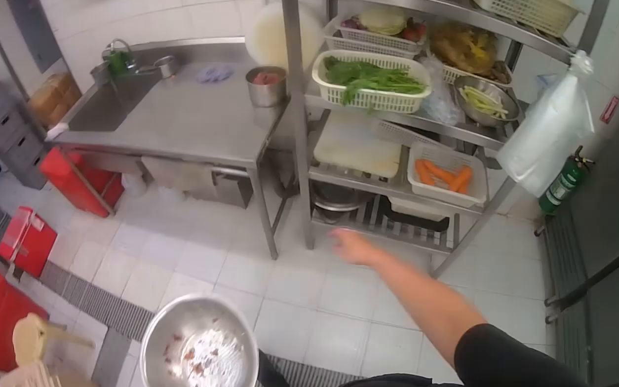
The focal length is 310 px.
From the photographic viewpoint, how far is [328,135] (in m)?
1.259

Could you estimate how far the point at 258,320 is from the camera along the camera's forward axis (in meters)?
1.693

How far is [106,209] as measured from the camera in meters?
1.954

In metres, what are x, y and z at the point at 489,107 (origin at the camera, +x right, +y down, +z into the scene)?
(0.583, -0.293, 0.840)

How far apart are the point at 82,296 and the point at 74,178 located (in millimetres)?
830

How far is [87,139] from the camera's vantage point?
1.288 meters

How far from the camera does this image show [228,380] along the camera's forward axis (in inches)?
22.05

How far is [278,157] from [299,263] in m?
0.700

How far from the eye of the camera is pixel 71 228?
73.10 inches

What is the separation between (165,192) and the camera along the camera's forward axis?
200.9 cm

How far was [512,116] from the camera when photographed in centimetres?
82.3

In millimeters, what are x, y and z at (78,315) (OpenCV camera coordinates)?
(-1579, 785, 1499)

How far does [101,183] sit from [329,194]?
158.5 centimetres

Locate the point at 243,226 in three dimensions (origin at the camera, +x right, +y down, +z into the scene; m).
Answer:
(-0.414, 0.205, 1.887)

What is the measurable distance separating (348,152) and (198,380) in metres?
0.971

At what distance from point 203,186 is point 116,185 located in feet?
3.768

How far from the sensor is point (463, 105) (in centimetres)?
88.9

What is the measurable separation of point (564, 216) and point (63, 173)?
135.31 inches
